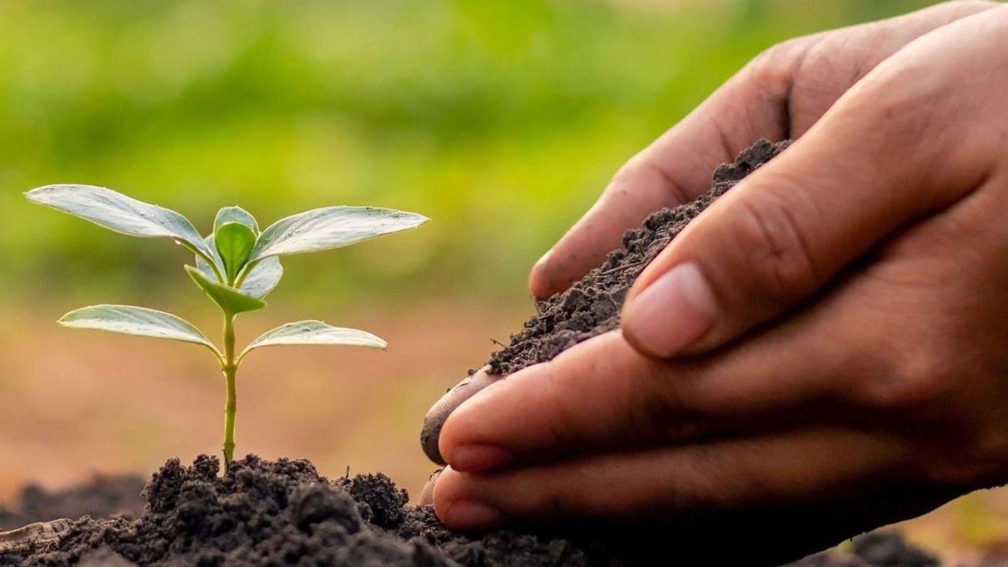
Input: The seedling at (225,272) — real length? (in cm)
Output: close to 7.2 cm
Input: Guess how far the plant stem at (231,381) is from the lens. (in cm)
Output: Depth: 29.3 cm.
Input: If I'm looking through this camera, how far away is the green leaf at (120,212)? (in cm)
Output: Close to 28.7 cm.
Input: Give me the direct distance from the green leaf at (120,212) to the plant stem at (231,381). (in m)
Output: Roughly 0.036 m in a straight line.
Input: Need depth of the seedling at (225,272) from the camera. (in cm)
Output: Looks like 30.3 cm.
